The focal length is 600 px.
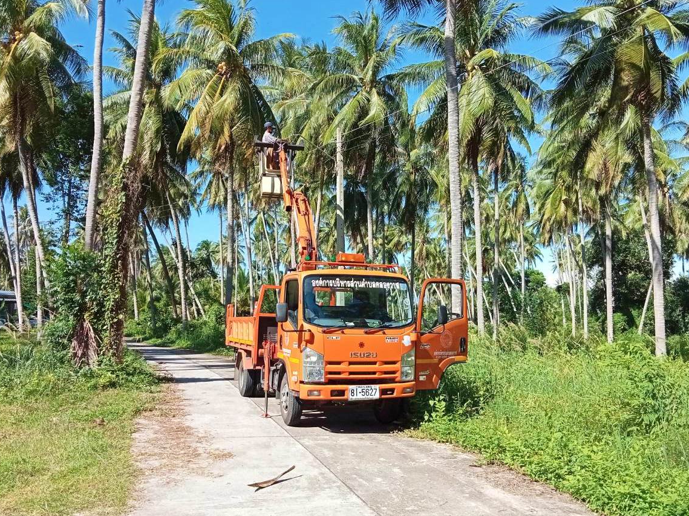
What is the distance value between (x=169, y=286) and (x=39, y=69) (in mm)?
16728

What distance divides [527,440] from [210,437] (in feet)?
14.2

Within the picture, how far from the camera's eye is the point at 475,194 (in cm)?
2337

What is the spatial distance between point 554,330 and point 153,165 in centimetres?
1786

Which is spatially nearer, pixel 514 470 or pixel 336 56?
pixel 514 470

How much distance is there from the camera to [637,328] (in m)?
39.6

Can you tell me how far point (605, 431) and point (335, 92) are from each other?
54.3ft

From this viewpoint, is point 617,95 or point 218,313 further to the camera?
point 218,313

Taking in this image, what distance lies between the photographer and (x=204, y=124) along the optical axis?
784 inches

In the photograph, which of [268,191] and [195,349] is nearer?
[268,191]

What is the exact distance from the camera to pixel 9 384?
37.5ft

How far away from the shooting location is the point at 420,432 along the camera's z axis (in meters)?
8.99

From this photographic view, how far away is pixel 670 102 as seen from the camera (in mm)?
18353

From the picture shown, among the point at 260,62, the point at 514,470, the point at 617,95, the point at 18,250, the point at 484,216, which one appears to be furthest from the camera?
the point at 484,216

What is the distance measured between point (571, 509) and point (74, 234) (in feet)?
89.0

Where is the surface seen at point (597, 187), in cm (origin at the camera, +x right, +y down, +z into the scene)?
(1137, -320, 2710)

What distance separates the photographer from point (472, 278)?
44.6m

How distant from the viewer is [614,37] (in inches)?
652

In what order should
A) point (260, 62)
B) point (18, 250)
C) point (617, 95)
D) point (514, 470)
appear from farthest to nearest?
1. point (18, 250)
2. point (260, 62)
3. point (617, 95)
4. point (514, 470)

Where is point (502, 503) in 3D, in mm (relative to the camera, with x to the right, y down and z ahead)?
(1517, 2349, 5798)

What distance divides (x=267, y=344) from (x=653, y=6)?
13.9 meters

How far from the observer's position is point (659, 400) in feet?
25.8

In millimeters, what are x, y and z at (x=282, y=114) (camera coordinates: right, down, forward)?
(-2889, -6660, 27676)
